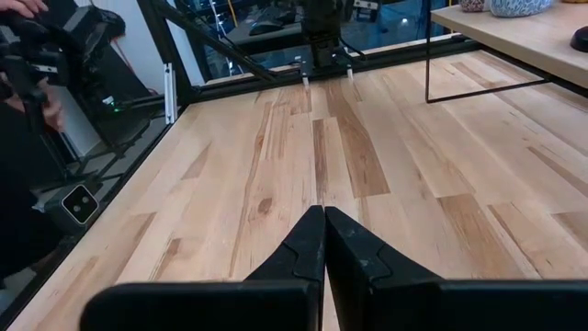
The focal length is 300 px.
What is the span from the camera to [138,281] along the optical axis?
312 millimetres

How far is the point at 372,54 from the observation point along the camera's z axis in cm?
75.7

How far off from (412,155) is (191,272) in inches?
12.13

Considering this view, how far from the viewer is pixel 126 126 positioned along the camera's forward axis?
753 mm

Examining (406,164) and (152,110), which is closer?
(406,164)

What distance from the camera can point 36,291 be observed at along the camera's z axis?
0.330 metres

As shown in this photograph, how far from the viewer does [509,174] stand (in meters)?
0.338

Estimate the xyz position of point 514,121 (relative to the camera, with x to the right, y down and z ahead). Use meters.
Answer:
(0.307, -0.064, 0.422)

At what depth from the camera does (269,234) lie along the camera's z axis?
1.094 feet

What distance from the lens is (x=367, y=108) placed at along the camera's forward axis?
0.550m

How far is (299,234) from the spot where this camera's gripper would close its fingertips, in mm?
32

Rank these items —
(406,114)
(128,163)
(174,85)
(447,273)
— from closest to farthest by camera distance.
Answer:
(447,273), (406,114), (128,163), (174,85)

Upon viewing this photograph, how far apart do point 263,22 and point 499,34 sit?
0.896m

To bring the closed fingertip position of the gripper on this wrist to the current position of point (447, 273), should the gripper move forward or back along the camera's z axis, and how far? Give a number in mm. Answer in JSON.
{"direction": "forward", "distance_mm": 145}

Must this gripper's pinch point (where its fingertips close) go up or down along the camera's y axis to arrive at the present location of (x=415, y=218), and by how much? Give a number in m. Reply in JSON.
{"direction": "down", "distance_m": 0.036}

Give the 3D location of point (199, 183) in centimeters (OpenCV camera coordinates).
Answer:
(-15.0, 2.6, 44.8)

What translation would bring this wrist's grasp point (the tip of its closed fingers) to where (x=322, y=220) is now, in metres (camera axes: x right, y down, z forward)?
(-0.003, -0.002, -0.018)

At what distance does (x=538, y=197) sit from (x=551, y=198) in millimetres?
10

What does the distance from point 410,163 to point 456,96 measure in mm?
220

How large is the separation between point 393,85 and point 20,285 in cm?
65.8

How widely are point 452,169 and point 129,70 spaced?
11.832 ft

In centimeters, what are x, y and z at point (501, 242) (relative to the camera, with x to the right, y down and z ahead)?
(18.3, 6.9, 26.8)

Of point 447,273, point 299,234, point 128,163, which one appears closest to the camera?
point 299,234

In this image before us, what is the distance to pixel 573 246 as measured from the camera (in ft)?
0.825

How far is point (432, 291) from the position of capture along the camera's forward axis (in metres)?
0.037

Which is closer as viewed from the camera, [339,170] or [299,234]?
[299,234]

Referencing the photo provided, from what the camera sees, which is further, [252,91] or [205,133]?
[252,91]
